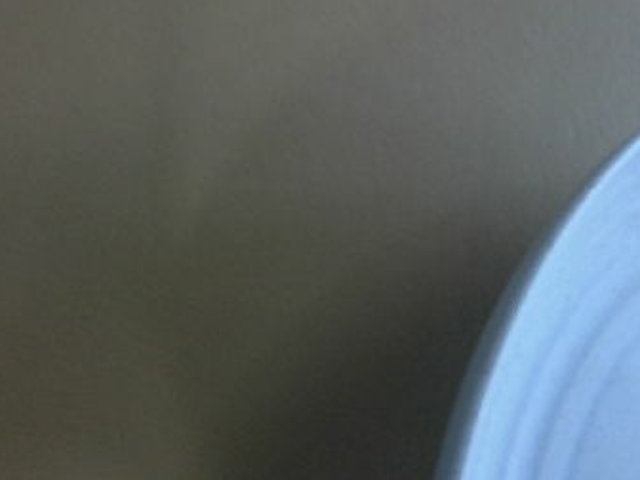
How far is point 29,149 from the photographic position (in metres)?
0.185

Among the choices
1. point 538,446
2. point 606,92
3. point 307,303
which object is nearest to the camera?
point 538,446

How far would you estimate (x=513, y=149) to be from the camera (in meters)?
0.221

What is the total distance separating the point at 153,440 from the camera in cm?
19.4

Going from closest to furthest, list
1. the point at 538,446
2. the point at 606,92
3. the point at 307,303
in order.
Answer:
the point at 538,446
the point at 307,303
the point at 606,92

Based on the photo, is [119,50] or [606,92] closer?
[119,50]

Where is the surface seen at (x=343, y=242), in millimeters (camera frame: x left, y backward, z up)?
(-6, -207, -1)

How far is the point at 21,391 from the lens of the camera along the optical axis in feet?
0.609

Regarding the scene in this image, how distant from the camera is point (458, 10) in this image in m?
0.216

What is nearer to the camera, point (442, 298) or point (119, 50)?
point (119, 50)

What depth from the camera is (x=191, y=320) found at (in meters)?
0.196

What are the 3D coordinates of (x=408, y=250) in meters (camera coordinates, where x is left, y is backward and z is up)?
(-0.021, -0.212, -0.002)

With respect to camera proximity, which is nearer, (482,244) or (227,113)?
(227,113)

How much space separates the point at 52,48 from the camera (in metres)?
0.186

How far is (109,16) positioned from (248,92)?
0.112ft

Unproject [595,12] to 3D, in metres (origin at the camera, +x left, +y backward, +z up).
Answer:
(-0.073, -0.228, 0.060)

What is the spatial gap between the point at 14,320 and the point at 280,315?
56 millimetres

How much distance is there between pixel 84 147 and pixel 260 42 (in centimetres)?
4.5

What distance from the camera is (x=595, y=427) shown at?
191 millimetres

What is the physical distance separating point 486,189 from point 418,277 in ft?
0.093

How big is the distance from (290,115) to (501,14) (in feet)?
0.205

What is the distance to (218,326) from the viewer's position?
0.650ft

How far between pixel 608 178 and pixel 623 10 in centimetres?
7.7
